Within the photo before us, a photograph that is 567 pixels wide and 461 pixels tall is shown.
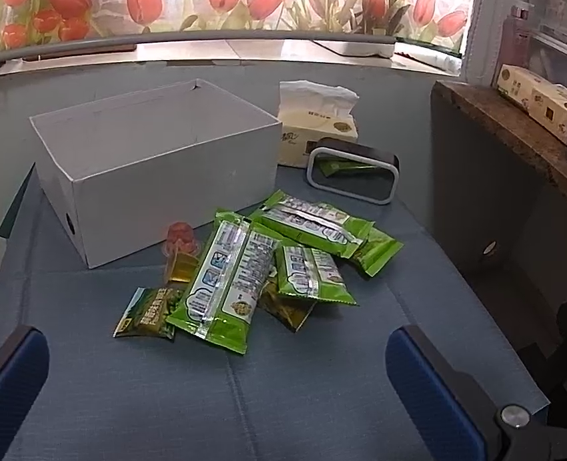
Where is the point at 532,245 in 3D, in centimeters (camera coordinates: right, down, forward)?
(94.9, 6.5, 134.6)

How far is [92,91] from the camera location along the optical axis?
0.669 metres

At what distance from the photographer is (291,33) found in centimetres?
72.9

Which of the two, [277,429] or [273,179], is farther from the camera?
[273,179]

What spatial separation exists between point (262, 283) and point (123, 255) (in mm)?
174

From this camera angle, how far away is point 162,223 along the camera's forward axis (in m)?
0.473

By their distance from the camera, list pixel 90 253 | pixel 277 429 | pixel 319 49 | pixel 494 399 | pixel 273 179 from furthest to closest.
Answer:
pixel 319 49, pixel 273 179, pixel 90 253, pixel 494 399, pixel 277 429

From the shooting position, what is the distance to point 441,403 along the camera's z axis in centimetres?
8.3

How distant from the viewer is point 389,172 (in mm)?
587

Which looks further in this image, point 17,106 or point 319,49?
point 319,49

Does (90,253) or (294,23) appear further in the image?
(294,23)

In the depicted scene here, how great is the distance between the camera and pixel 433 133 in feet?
3.187

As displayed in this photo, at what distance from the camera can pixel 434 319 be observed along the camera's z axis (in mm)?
451

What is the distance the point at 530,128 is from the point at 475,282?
2.763ft

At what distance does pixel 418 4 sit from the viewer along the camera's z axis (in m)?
0.784

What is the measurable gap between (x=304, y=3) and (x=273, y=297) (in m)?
0.574

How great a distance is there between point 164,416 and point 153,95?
1.511 feet

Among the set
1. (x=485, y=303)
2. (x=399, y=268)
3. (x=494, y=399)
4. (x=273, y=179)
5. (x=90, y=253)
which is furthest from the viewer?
(x=485, y=303)

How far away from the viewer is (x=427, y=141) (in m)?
0.983

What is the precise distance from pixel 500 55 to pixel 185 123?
2.620ft

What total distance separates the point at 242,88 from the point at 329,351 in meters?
0.552

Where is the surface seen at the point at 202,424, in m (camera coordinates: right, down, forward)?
(-0.064, 0.166, 0.317)

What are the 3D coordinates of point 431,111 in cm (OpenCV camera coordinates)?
(36.9, -28.2, 92.6)
